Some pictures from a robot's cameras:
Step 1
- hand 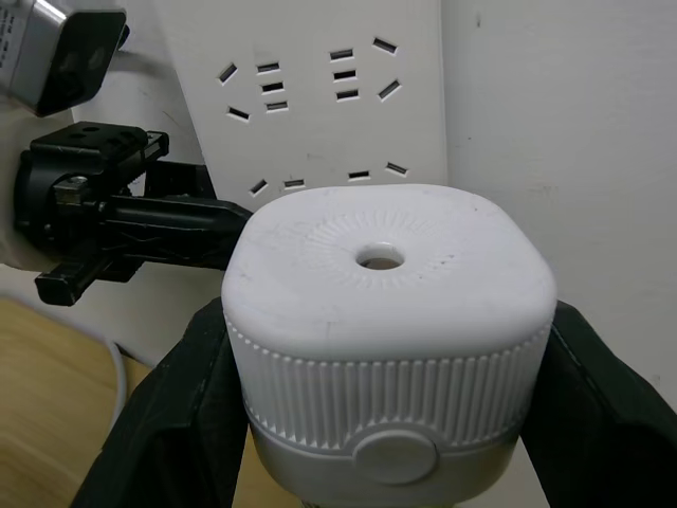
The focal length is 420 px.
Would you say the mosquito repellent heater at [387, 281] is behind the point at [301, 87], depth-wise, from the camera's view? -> No
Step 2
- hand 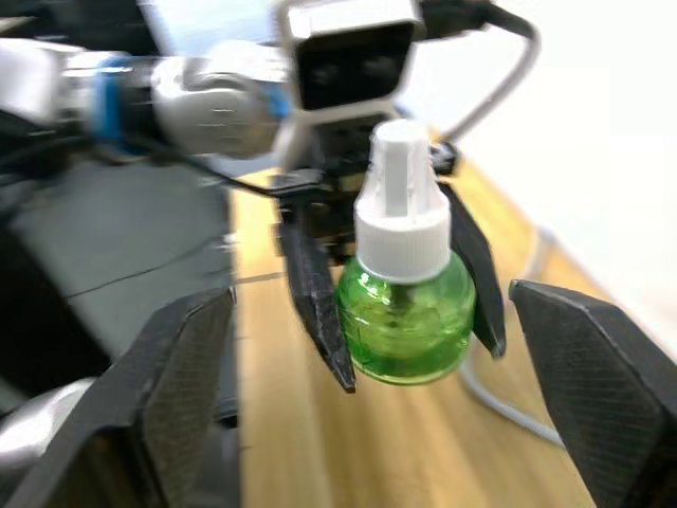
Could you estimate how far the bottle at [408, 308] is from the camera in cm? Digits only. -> 10.9
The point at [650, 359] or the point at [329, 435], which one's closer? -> point at [650, 359]
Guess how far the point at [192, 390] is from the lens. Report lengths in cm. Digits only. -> 7.3
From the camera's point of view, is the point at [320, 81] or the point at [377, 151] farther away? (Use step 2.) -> point at [320, 81]
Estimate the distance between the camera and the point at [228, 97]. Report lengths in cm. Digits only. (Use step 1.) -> 13.6
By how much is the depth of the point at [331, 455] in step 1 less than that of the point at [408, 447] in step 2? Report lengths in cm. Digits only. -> 19.7
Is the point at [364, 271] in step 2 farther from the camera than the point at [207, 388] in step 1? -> Yes
